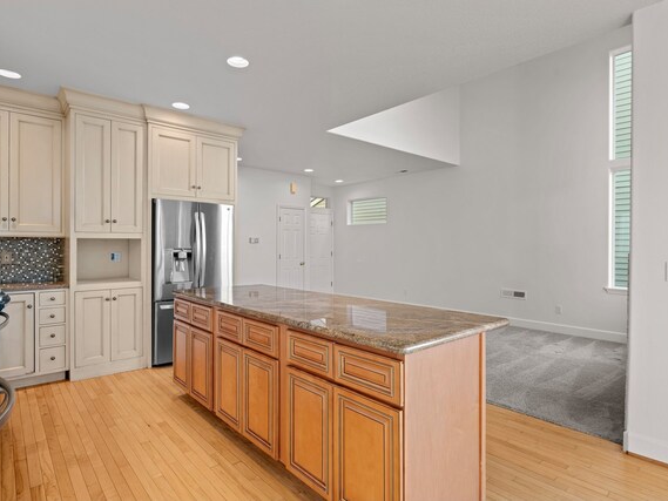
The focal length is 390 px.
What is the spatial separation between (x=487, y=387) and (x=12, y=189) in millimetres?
4497

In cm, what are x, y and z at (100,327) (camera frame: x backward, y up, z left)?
(-351, -72, 218)

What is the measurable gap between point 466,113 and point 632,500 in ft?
19.1

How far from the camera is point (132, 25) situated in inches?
91.4

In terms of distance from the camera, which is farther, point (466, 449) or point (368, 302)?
point (368, 302)

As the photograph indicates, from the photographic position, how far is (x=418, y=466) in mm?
1489

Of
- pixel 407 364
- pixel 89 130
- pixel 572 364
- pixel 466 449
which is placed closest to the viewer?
pixel 407 364

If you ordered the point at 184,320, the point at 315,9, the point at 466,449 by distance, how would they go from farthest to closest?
the point at 184,320
the point at 315,9
the point at 466,449

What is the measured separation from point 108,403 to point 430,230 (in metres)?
5.56

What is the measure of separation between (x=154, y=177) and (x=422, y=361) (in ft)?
11.0

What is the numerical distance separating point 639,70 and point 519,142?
12.1ft

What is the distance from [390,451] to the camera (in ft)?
4.75

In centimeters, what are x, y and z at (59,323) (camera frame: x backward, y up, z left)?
(-332, -64, 244)

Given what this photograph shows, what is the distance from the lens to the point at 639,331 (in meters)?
2.34

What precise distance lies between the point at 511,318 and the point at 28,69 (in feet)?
21.0

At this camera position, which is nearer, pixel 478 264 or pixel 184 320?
pixel 184 320

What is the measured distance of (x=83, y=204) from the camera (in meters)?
3.43

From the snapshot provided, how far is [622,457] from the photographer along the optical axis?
2.31 meters

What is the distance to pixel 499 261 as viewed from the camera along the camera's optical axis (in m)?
6.11

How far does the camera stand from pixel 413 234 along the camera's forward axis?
7235 mm

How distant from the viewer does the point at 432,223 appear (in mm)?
6952

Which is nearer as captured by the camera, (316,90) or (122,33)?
(122,33)

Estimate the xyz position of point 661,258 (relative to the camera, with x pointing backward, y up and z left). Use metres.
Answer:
(-2.27, -0.05, -1.86)
